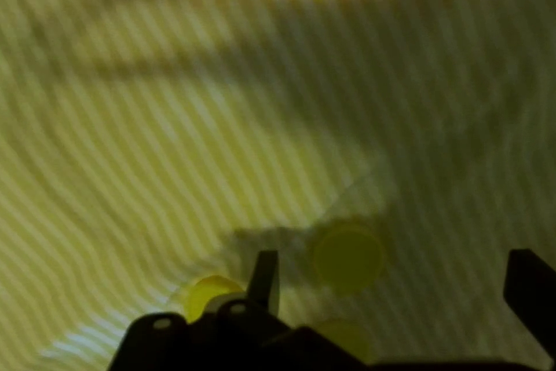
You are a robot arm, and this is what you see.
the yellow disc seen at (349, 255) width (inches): 1.2
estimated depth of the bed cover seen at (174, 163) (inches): 7.0
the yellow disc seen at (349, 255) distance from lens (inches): 7.3
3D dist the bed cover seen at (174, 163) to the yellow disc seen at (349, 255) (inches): 3.3
